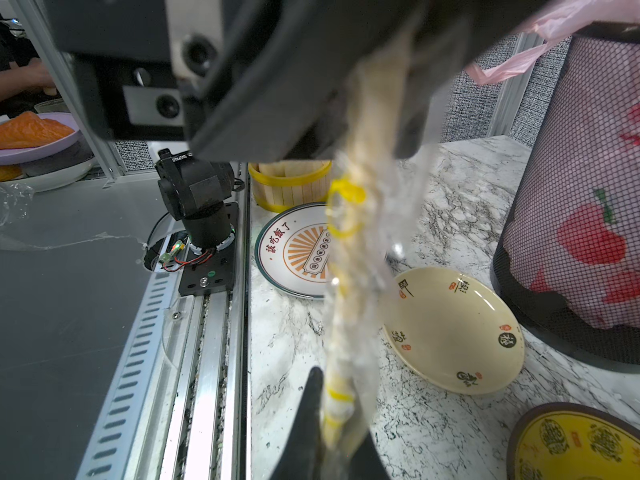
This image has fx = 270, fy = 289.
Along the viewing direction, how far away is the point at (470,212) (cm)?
approx. 49.8 cm
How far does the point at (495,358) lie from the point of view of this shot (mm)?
approx. 283 mm
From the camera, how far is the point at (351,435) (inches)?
approx. 2.6 in
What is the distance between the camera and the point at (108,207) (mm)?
approx. 568 mm
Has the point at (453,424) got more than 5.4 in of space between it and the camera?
yes
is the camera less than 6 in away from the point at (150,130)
yes
